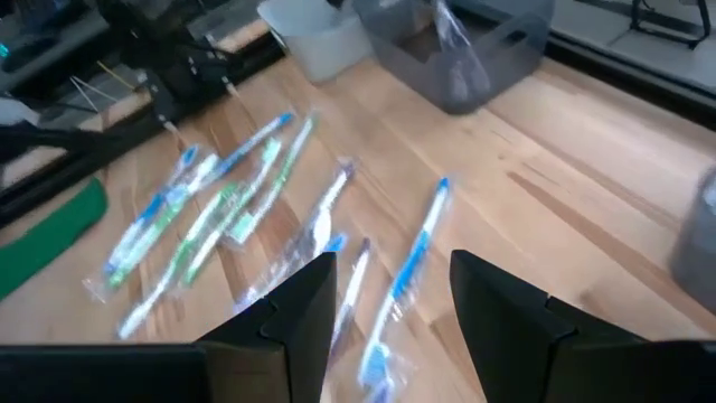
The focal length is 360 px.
Operator: Farther one, the point at (82, 283) or the point at (672, 111)?
Robot: the point at (82, 283)
Operator: Length of the straight line joining the point at (383, 156) and the point at (371, 81)?
Robot: roughly 0.137 m
Operator: Estimate the distance between the camera and the point at (686, 200).
Robot: roughly 0.259 m
Operator: How far back from the lens is the point at (660, 240)?
Robot: roughly 0.248 m
Operator: Estimate depth: the point at (383, 156).
Robot: roughly 0.378 m
